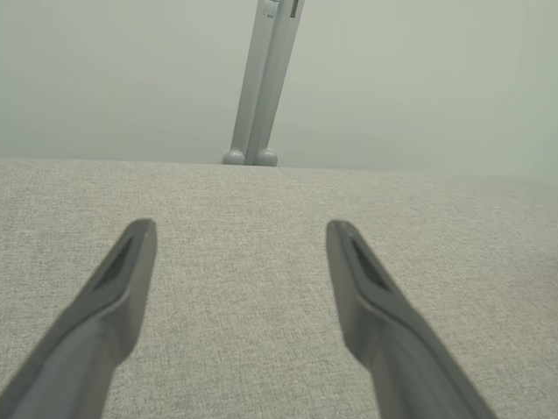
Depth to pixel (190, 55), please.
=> 628 millimeters
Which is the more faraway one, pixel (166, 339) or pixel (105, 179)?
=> pixel (105, 179)
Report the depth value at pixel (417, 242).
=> 364 millimeters
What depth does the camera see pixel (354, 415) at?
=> 214 millimeters
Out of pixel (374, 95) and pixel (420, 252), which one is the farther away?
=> pixel (374, 95)
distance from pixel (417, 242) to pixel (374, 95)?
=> 485 millimeters
